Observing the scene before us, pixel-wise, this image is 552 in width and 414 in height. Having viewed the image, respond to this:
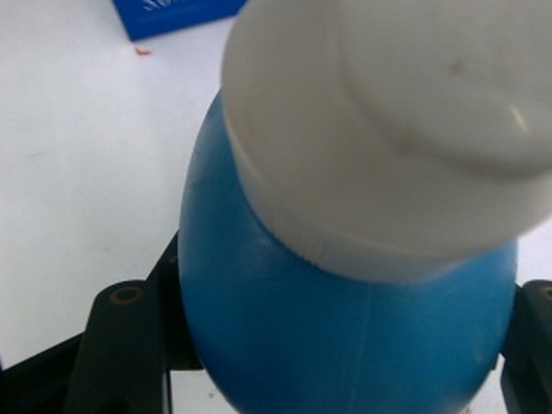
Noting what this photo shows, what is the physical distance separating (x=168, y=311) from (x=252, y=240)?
0.026 m

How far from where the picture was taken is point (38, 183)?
23.7 centimetres

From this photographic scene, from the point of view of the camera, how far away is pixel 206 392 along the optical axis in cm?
19.8

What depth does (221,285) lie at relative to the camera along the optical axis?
0.215ft

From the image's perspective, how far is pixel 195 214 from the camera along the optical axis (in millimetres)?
68

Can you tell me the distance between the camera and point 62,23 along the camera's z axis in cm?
28.2

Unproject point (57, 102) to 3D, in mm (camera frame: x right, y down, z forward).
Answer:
(-149, -72, 258)

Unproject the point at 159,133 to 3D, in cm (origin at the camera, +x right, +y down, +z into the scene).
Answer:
(-7.7, -4.9, 25.1)

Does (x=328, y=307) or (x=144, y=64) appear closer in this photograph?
(x=328, y=307)

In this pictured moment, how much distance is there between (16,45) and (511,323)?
34.0 cm

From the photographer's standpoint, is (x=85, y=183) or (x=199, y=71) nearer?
(x=85, y=183)

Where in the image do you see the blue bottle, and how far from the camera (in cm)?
(332, 345), 6.1 cm

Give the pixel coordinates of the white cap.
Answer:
[425, 130]

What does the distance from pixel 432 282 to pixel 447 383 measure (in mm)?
18

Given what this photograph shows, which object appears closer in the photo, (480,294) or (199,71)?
(480,294)

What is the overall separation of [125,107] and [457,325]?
25.2cm

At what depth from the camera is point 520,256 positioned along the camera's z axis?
22.6 cm

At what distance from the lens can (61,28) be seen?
0.920 ft

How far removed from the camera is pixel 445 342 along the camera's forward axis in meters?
0.062
